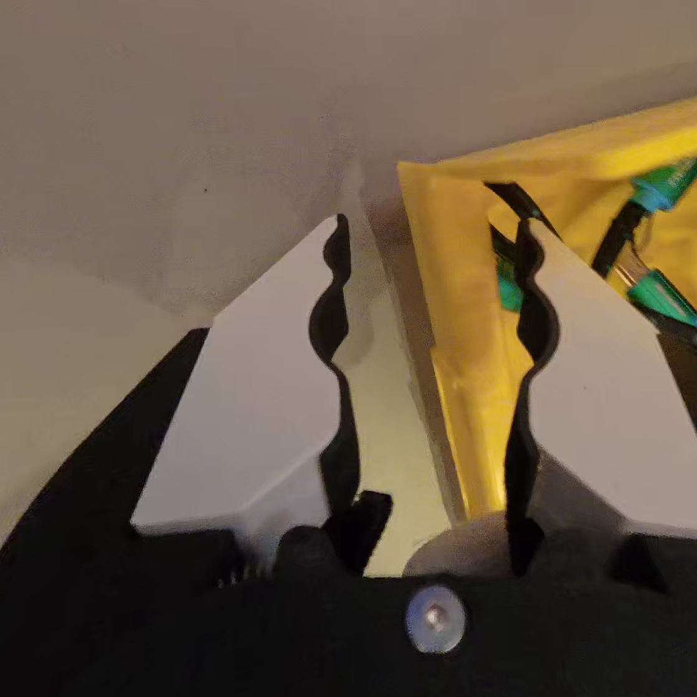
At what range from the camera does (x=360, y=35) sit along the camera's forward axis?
14.6cm

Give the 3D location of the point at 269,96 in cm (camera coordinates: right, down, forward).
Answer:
(-2.3, -7.8, 15.0)

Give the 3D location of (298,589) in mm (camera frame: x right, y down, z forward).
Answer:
(-4, 24, 58)

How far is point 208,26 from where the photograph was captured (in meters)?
0.140

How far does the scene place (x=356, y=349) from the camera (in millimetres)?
192

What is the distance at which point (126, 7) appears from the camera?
136mm

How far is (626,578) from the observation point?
0.064 meters

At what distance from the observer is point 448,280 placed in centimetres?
13.9

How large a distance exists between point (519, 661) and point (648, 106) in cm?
19.9

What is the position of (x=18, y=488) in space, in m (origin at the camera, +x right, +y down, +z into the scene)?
(-0.101, 0.042, 0.191)

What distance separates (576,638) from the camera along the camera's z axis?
50 millimetres

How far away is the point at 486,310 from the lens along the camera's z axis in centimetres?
14.2

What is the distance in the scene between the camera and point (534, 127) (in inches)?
6.53

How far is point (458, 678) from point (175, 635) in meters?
0.027
